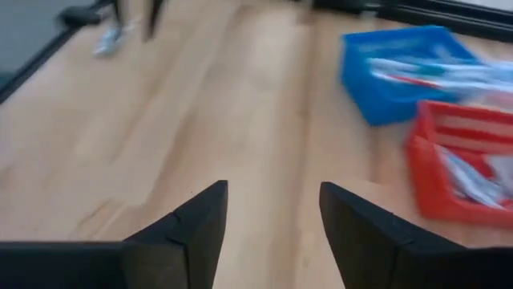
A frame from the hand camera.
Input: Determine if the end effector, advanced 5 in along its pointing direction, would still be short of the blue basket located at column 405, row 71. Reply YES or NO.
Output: YES
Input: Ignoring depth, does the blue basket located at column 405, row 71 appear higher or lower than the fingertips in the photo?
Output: Higher
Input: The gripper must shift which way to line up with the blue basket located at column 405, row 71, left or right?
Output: Right
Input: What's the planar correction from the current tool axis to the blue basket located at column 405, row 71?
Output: Right by 6.5 in; up by 1.2 in
